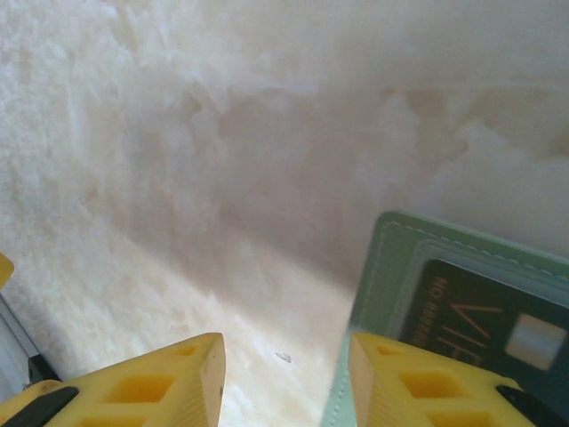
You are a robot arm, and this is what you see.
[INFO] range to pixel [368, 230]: 11 cm.
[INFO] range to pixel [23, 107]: 28 cm.
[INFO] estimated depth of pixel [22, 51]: 26 cm.
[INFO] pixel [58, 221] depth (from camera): 27 cm.
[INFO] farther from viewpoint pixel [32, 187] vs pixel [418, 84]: Pixel [32, 187].
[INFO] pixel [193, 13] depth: 14 cm.
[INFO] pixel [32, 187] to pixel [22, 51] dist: 11 cm.
